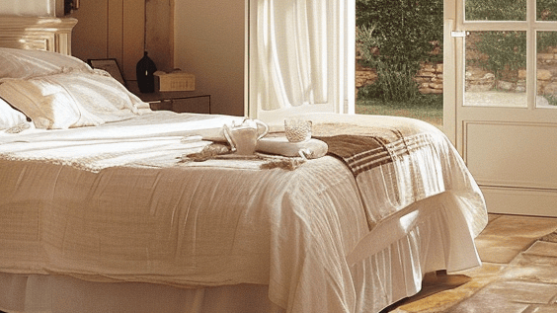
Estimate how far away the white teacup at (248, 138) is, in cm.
320.7
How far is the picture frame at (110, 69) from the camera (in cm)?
557.8
